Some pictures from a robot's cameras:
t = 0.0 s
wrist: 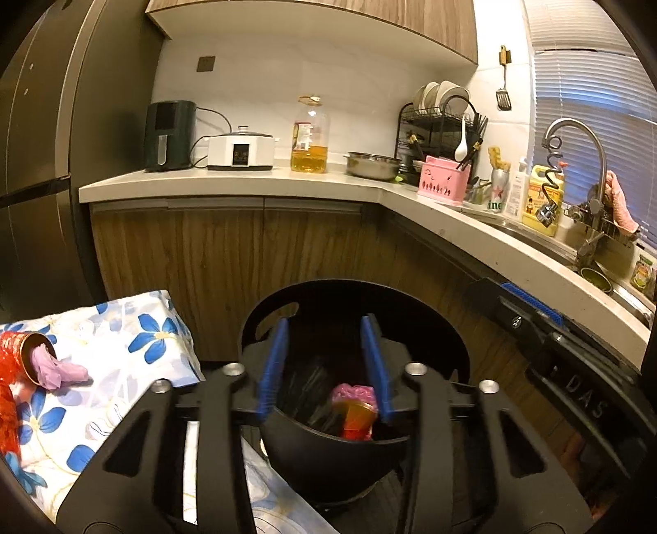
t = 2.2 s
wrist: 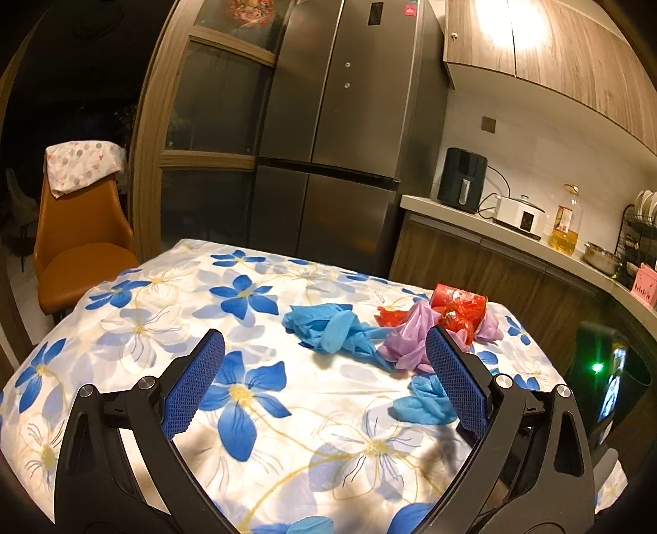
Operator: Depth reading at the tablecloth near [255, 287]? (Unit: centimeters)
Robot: Approximately 35.2 centimetres.
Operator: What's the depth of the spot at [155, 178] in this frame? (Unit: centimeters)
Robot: Estimated at 79.3 centimetres.
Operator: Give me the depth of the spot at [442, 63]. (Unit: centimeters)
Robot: Roughly 85.5 centimetres.
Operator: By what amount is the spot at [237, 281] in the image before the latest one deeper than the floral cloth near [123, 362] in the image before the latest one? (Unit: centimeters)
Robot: Around 53.1 centimetres deeper.
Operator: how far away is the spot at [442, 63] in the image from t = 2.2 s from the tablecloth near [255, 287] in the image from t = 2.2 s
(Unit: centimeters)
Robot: It comes to 134.2 centimetres.
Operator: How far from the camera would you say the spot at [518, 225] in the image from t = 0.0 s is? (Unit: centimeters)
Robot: About 66.5 centimetres.
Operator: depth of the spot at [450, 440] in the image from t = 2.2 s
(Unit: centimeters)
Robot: The depth is 15.9 centimetres.
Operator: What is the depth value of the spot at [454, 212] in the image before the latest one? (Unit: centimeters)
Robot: Looks like 49.1 centimetres.
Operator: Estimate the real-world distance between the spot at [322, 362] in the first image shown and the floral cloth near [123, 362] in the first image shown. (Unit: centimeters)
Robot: Just about 27.2 centimetres.
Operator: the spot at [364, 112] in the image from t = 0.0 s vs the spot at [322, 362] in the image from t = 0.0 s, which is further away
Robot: the spot at [364, 112] in the image from t = 0.0 s
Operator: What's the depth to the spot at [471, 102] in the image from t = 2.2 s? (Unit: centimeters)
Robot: It's roughly 105.5 centimetres from the lens.
